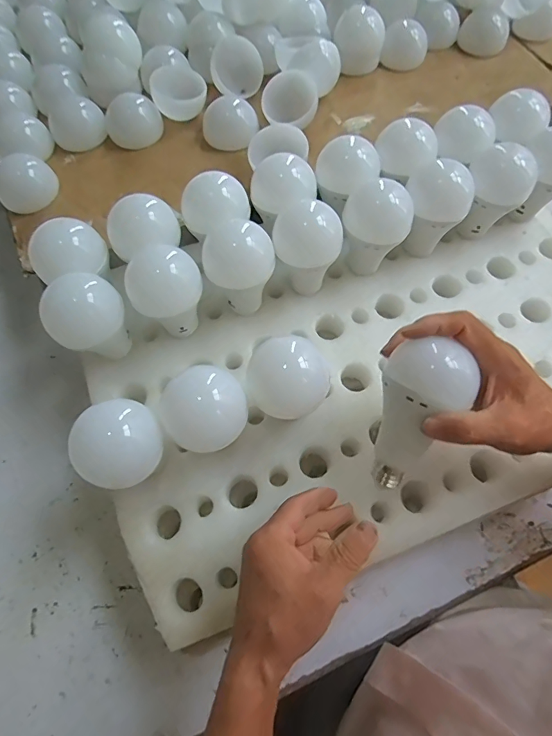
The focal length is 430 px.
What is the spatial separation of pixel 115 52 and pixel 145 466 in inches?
19.66

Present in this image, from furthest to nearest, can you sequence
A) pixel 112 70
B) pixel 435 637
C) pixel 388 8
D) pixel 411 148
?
pixel 388 8 > pixel 112 70 > pixel 411 148 > pixel 435 637

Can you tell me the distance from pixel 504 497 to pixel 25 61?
759mm

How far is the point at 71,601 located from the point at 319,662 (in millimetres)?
236

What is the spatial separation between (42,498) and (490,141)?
1.955ft

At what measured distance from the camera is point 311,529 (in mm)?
339

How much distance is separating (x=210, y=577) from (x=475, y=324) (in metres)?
0.281

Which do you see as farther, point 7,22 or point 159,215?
point 7,22

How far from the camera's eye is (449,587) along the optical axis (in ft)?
1.348

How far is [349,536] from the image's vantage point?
289 mm

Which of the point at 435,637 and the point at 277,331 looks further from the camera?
the point at 277,331

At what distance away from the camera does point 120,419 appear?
12.43 inches

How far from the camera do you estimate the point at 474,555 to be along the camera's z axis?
42.4 cm

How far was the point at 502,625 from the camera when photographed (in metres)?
0.331

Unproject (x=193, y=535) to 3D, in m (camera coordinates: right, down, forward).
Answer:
(-0.070, 0.142, 0.364)

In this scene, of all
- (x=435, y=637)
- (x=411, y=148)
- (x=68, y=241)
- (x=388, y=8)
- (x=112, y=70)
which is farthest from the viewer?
(x=388, y=8)

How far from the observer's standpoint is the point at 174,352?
0.436 m

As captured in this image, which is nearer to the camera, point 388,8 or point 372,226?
point 372,226

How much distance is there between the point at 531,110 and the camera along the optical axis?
461mm

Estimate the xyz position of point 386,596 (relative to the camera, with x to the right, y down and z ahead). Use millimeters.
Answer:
(104, 215, 407)

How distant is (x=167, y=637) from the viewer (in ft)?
1.068

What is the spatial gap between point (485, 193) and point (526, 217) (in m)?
0.110

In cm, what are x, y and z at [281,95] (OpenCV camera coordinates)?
(0.6, -32.4, 51.3)
